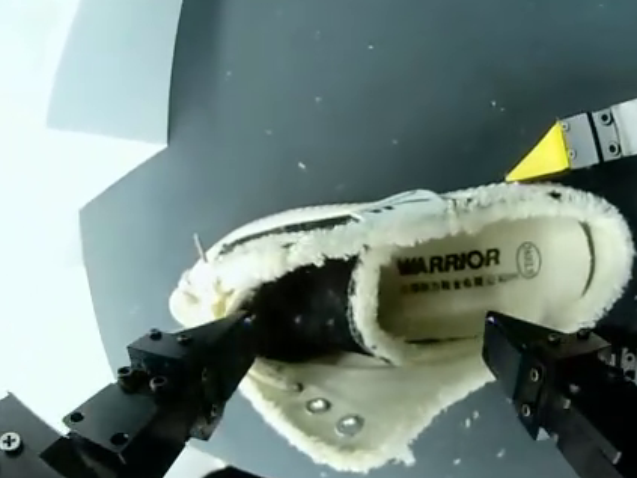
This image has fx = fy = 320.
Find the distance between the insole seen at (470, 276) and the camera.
about 13.8 cm

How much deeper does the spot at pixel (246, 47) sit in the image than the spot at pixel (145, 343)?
about 15.9 cm

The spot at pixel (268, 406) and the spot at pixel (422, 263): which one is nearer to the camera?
the spot at pixel (268, 406)

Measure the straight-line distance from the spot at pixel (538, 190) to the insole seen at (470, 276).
about 5.4 cm

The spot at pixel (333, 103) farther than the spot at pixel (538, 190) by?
about 9.4 cm

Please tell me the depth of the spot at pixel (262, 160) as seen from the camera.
about 22.8 cm

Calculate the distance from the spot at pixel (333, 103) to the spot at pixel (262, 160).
about 6.8 cm

